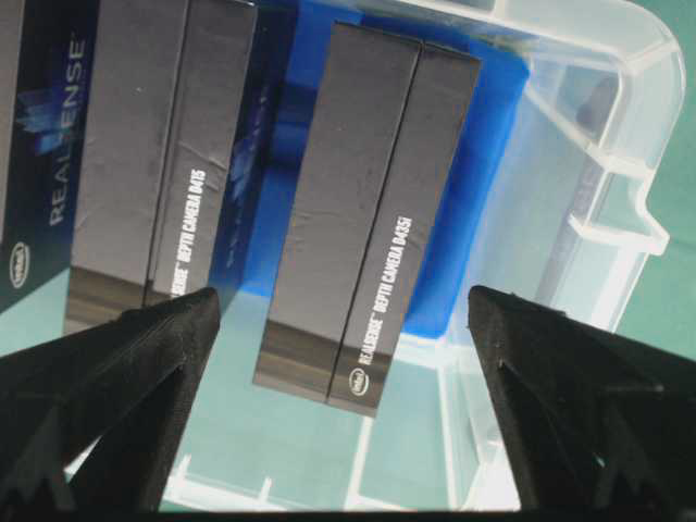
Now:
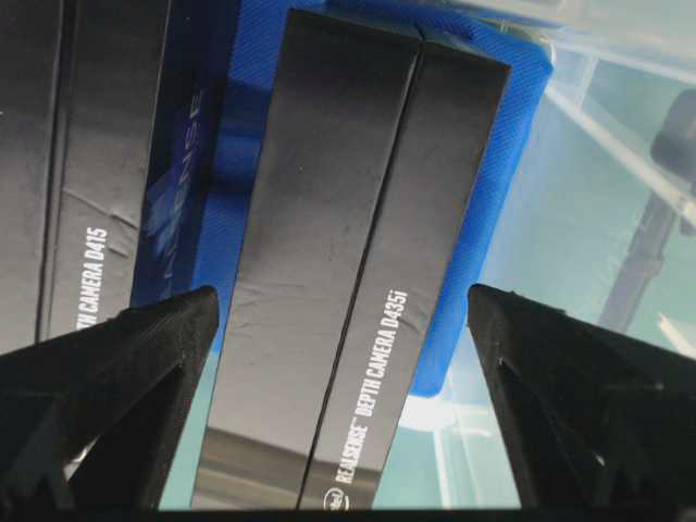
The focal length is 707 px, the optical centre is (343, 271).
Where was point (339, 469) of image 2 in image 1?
[362, 353]
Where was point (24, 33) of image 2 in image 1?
[159, 36]
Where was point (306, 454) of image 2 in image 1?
[337, 341]
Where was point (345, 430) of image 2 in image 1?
[366, 322]
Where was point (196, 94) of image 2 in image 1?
[265, 85]
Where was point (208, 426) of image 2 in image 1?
[269, 319]
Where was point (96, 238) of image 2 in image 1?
[197, 177]
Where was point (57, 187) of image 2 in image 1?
[173, 141]
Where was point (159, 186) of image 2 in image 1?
[239, 146]
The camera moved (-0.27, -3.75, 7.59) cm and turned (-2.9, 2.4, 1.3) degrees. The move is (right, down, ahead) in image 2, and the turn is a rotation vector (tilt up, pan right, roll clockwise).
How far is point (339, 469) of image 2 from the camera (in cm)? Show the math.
In image 1: (362, 353)
Lens distortion: small
Without the rotation = (362, 353) rotated by (2.9, -2.4, -1.3) degrees = (334, 317)
Shift in y = 317 - 469 = -152 px
Pixels from centre = 317 - 271 = 46 px
Depth = (focal length × move down - pixels from centre × move ahead) / shift = (707 × (-3.75) - 46 × 7.59) / (-152) = (-2651.25 - 349.14) / (-152) = -3000.39 / (-152) = 19.7 cm
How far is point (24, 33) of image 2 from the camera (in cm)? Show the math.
In image 1: (159, 36)
Lens distortion: small
Without the rotation = (159, 36) rotated by (2.9, -2.4, -1.3) degrees = (117, -3)
Shift in x = 117 - 24 = 93 px
Pixels from centre = 117 - 343 = -226 px
Depth = (focal length × move right - pixels from centre × move ahead) / shift = (707 × (-0.27) - (-226) × 7.59) / 93 = (-190.89 - (-1715.34)) / 93 = 1524.45 / 93 = 16.4 cm
